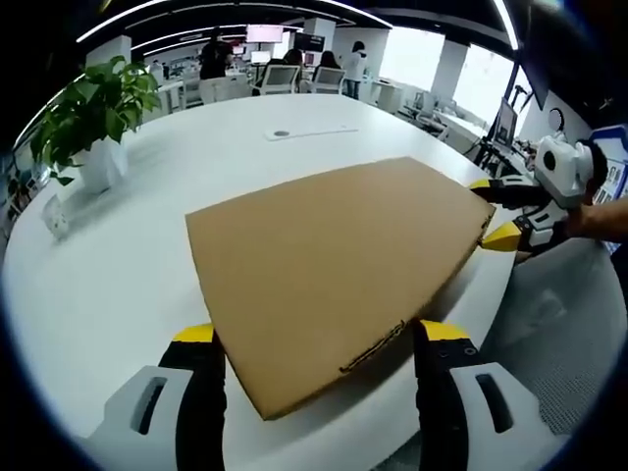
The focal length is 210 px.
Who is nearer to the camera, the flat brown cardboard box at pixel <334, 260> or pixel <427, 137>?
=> I'd say the flat brown cardboard box at pixel <334, 260>.
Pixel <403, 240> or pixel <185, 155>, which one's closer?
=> Going with pixel <403, 240>.
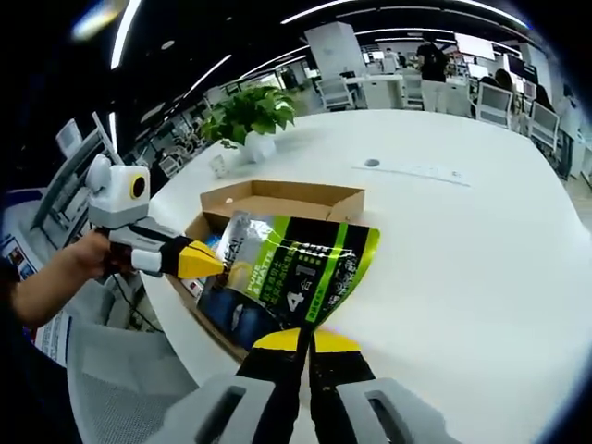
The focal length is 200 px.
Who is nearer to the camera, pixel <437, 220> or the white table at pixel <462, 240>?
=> I'd say the white table at pixel <462, 240>.
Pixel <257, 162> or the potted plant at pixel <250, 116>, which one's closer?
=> Going with the potted plant at pixel <250, 116>.
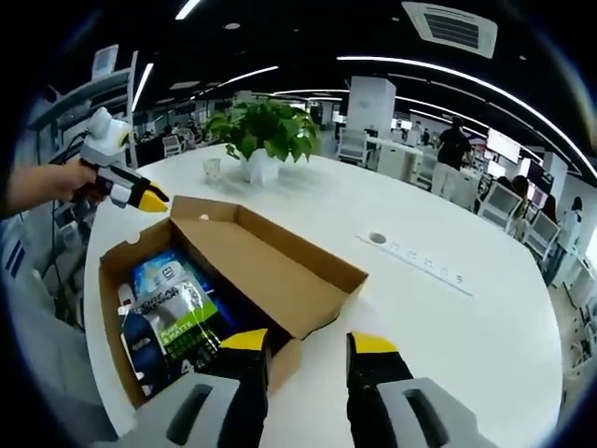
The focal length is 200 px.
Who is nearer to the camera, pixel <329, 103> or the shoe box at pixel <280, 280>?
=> I'd say the shoe box at pixel <280, 280>.
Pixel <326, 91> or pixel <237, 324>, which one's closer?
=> Going with pixel <237, 324>.
